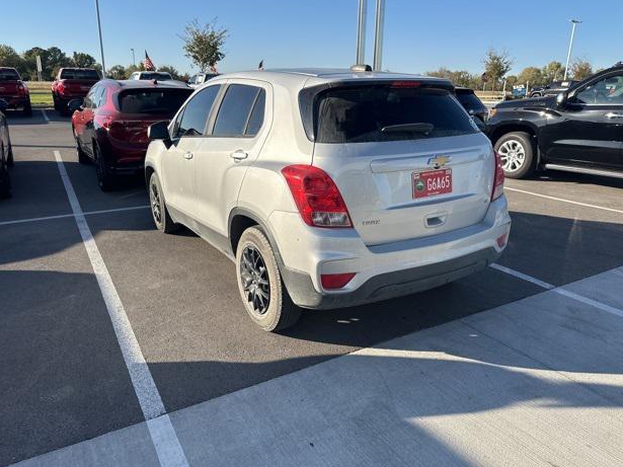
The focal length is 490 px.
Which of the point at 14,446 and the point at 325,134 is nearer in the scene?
the point at 14,446

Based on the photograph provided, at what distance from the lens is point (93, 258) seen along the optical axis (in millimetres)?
4940

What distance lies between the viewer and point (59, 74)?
20859 mm

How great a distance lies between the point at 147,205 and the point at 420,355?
5.21m

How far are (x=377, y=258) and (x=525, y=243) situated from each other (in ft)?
10.3

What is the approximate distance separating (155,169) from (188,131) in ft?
3.41

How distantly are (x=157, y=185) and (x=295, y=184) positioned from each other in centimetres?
306

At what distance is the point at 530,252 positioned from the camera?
5088 mm

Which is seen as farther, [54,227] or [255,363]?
[54,227]

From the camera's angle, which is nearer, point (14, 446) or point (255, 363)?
point (14, 446)

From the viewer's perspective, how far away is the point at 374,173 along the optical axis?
2895 millimetres

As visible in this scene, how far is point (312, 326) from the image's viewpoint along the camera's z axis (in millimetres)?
3597

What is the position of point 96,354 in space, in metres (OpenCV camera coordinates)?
(-1.42, 0.80, 3.22)

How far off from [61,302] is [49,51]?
8914 centimetres

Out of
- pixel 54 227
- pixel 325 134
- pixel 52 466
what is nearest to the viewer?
pixel 52 466

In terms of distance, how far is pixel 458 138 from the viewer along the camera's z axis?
3317mm

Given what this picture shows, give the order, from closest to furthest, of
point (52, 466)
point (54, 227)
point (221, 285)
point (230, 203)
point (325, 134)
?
point (52, 466) → point (325, 134) → point (230, 203) → point (221, 285) → point (54, 227)

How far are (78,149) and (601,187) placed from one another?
9.93 metres

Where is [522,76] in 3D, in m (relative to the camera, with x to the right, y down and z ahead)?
(27.63, -20.59, 64.29)

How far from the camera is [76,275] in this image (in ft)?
14.8

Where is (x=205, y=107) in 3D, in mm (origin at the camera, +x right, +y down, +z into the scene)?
(-959, -1131, 4387)

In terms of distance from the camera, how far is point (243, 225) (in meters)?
3.65

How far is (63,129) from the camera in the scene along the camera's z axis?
54.0 feet
